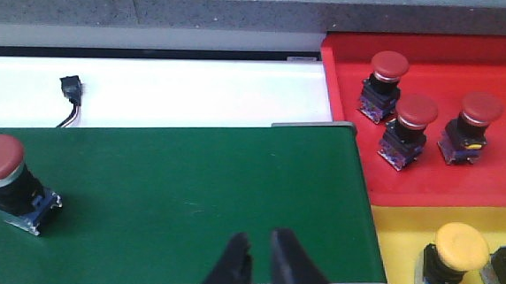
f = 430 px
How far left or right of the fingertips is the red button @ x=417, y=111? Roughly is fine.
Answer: 6 in to the right
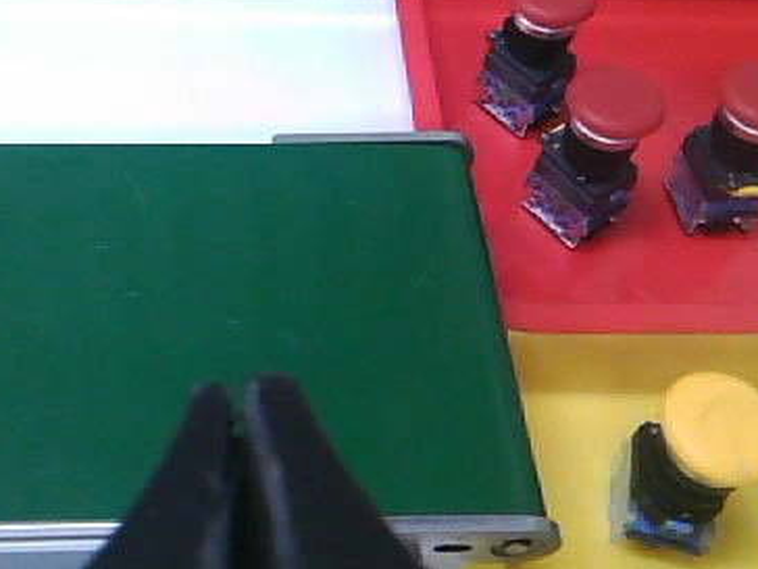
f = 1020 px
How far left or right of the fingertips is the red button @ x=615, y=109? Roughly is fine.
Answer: 6 in to the right
